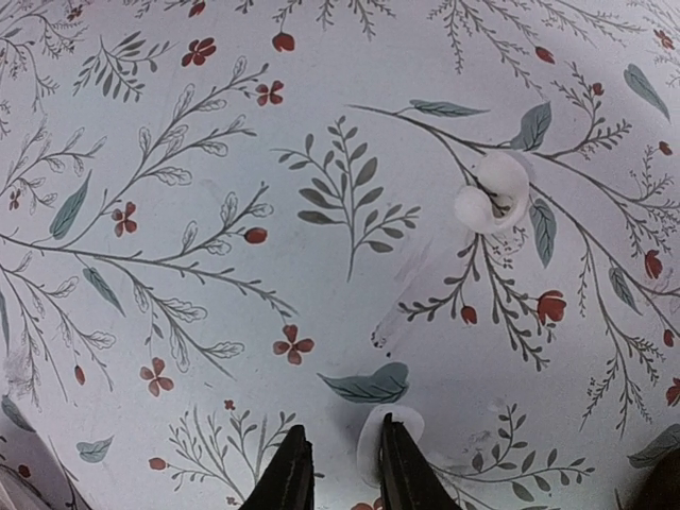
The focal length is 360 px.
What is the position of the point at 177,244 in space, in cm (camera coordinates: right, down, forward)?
(-5.9, -0.3, 12.3)

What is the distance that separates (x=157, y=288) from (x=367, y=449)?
9.3cm

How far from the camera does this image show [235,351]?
0.115 meters

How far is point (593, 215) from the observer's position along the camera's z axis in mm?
111

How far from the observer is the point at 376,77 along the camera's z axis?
0.126m

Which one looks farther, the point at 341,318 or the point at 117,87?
the point at 117,87

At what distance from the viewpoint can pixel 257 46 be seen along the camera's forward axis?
5.22 inches

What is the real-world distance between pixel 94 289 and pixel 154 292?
0.032 metres

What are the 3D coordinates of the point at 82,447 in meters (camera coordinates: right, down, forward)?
(-0.113, 0.085, 0.114)

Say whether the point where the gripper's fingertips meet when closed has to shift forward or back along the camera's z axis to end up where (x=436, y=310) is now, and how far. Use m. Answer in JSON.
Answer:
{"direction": "forward", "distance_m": 0.019}

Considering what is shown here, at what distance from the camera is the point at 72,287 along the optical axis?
0.409 feet

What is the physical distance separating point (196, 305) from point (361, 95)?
96 mm

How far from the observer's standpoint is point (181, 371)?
116 mm

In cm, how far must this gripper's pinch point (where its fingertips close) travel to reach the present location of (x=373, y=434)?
1.8

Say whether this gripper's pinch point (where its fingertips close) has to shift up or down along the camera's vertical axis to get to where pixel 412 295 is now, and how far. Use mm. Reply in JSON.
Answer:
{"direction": "up", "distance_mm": 39}

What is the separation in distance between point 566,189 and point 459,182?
42 millimetres

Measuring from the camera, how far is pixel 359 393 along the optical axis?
0.110m

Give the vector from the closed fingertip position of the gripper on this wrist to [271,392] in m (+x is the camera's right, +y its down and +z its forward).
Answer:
(-0.025, -0.006, 0.019)

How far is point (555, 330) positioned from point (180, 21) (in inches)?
8.21

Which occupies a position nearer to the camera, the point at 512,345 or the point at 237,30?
the point at 512,345

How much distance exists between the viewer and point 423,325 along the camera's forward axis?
0.367 ft

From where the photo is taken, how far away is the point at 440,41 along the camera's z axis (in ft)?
0.414

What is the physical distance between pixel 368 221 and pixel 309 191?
0.073 ft

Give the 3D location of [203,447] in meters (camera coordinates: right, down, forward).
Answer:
(-0.050, 0.070, 0.111)

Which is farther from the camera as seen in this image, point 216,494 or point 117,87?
point 117,87
